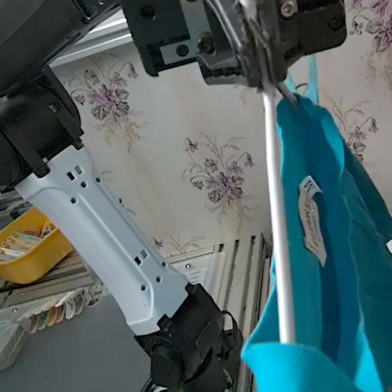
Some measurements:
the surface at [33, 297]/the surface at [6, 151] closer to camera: the surface at [6, 151]
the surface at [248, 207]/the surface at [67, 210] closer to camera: the surface at [67, 210]
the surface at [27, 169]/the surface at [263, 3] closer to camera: the surface at [263, 3]
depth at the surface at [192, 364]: 589 millimetres
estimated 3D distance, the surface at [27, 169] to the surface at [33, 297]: 573 millimetres
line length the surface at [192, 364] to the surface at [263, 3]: 482 millimetres
